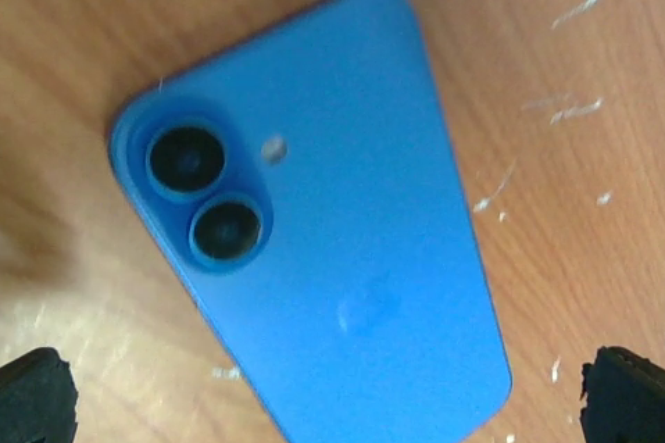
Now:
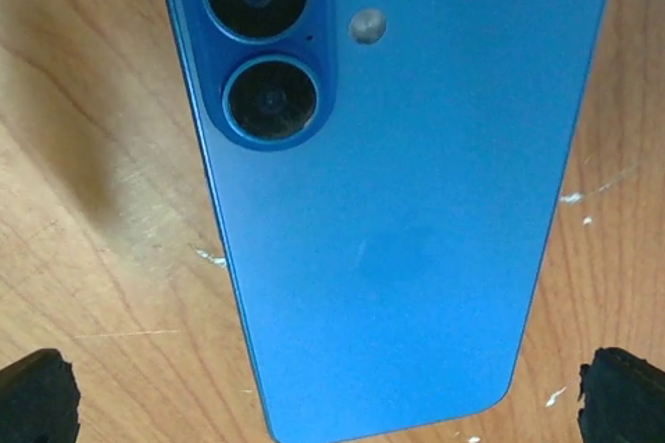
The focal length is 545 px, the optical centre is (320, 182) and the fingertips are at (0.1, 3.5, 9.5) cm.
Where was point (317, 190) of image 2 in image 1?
[288, 282]
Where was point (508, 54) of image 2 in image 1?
[381, 125]
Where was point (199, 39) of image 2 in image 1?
[158, 207]
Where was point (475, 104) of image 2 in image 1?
[376, 166]
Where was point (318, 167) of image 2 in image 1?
[281, 264]
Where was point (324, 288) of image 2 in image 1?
[324, 357]
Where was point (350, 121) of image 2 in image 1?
[290, 220]
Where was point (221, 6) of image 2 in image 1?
[166, 180]
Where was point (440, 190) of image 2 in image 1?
[380, 242]
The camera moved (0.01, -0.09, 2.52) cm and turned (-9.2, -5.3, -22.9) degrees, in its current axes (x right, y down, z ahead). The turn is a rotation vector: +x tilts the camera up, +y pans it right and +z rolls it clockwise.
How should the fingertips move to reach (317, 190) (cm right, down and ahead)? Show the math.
Match in image 1: (288, 282)
Lens distortion: small
Corrected for the turn = (288, 282) rotated by (9.2, 5.3, 22.9) degrees = (319, 185)
Shift in y = 185 - 190 = -5 px, too small to triangulate
Depth by eye ≈ 10.3 cm
Right of the camera = (x - centre x) · depth / focal length = (317 - 320) · 10.3 / 545 = -0.1 cm
Down from the camera = (y - centre y) · depth / focal length = (190 - 182) · 10.3 / 545 = 0.2 cm
Offset = (right, down, depth) - fingertips = (-0.1, 0.2, 10.3) - (0.1, 3.5, 9.5) = (-0.2, -3.3, 0.8) cm
Would the fingertips close on that exact spot? no
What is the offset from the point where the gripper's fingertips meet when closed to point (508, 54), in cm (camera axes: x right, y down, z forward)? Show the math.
Match in image 1: (381, 125)
Lens distortion: small
Corrected for the turn = (381, 125) rotated by (9.2, 5.3, 22.9) degrees = (470, 75)
Shift in x = 470 - 508 = -38 px
Pixels from centre = 470 - 320 = 150 px
Depth = (focal length · move right - pixels from centre · move ahead) / shift = (545 · 0.01 - 150 · 2.52) / (-38) = (5.45 - 378) / (-38) = -372.55 / (-38) = 9.8 cm
Right of the camera = (x - centre x) · depth / focal length = (508 - 320) · 9.8 / 545 = 3.4 cm
Down from the camera = (y - centre y) · depth / focal length = (54 - 182) · 9.8 / 545 = -2.3 cm
Offset = (right, down, depth) - fingertips = (3.4, -2.3, 9.8) - (0.1, 3.5, 9.5) = (3.3, -5.8, 0.3) cm
Would the fingertips close on that exact spot? no
